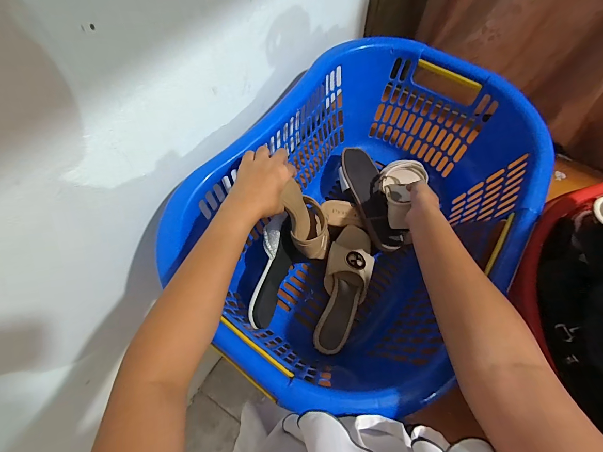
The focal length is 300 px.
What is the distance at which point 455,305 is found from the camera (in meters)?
0.297

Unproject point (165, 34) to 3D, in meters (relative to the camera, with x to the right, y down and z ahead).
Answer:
(-0.144, -0.203, 0.313)

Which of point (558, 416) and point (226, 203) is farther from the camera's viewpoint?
point (226, 203)

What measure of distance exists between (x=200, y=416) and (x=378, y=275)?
104.3 centimetres

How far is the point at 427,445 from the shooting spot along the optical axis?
0.684ft

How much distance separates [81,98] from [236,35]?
0.697 feet

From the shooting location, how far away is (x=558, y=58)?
0.594m

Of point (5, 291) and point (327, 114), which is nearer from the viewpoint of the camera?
point (5, 291)

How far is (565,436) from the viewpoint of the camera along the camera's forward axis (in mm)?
197

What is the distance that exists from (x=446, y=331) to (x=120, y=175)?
402mm

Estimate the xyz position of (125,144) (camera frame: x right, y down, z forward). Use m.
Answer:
(-0.201, -0.093, 0.337)

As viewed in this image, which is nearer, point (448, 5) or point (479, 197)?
point (479, 197)

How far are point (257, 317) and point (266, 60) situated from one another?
40.5 centimetres

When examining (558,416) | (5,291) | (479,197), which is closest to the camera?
(558,416)

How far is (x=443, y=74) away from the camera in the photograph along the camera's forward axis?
54.6cm

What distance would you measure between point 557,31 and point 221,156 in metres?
0.672

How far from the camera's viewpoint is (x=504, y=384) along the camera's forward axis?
229 millimetres

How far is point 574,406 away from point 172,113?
1.582ft

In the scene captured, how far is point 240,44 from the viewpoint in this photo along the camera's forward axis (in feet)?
1.327

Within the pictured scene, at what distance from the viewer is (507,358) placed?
244 mm

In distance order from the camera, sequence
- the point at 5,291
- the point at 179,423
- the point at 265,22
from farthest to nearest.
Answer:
1. the point at 265,22
2. the point at 5,291
3. the point at 179,423

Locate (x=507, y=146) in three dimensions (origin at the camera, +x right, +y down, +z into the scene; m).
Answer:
(0.377, -0.146, 0.540)

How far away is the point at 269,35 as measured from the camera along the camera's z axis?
45.7 centimetres
